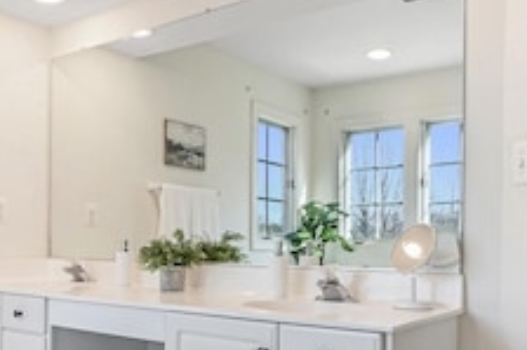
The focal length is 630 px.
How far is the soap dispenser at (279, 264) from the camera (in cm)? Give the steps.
Edges: (282, 237), (278, 300)
Actual size: about 23.3 cm
Apparent size = sqrt((282 - 278)^2 + (300 - 237)^2) = 63 px
Distance from the camera = focal length * actual size / apparent size = 630 * 23.3 / 63 = 233.0 cm
